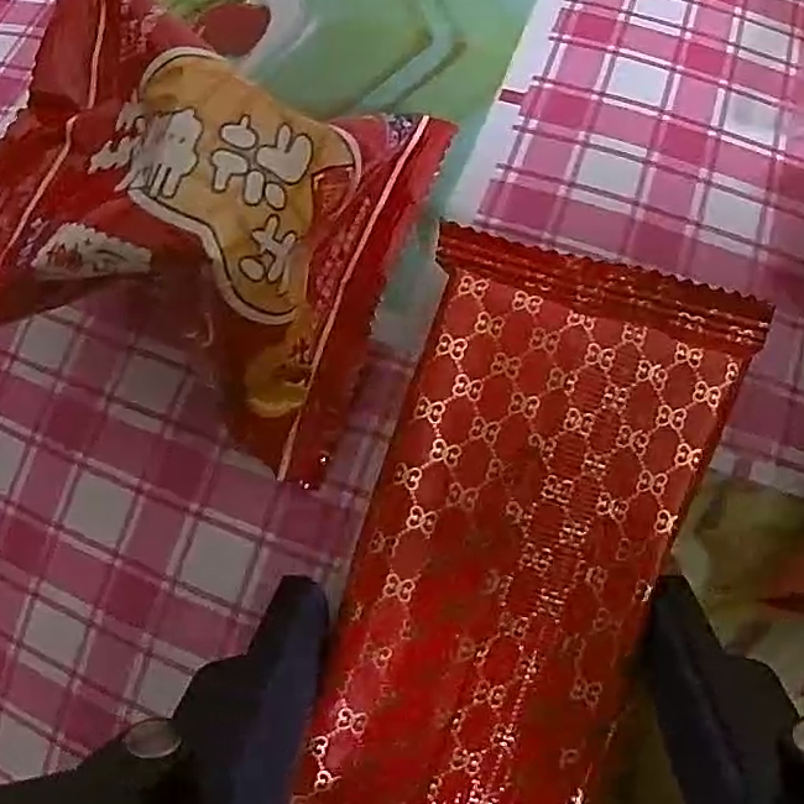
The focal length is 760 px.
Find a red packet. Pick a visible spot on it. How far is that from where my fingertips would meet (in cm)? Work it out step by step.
Where the fingertips would meet: pixel (475, 599), depth: about 13.1 cm
Red packet: pixel (573, 391), depth: about 12.0 cm
Ahead = object depth - fingertip depth = 12.0 - 13.1 = -1.1 cm
Right of the fingertips: about 1.6 cm
Down from the fingertips: about -3.6 cm
Total distance = sqrt(ahead^2 + right^2 + down^2) = sqrt((-1.1)^2 + 1.6^2 + (-3.6)^2) = 4.1 cm
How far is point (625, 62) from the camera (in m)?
0.154
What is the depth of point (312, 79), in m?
0.154
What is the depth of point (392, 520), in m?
0.116
